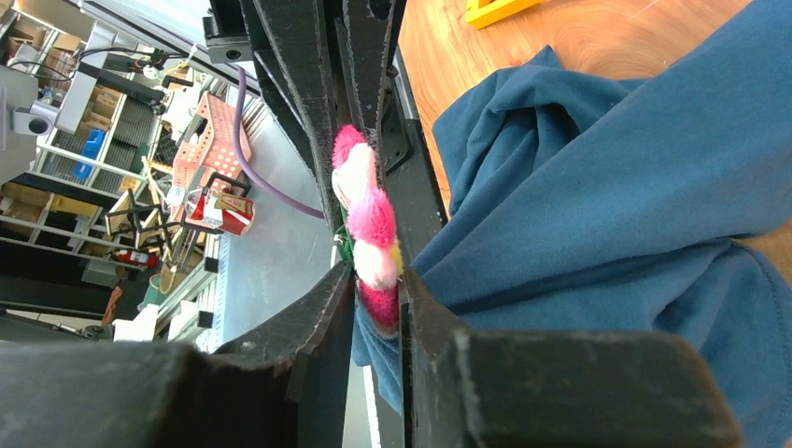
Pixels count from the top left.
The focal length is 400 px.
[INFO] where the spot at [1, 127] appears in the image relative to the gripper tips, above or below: above
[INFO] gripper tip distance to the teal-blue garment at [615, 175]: 0.100 m
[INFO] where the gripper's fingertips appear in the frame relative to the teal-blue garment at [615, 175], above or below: below
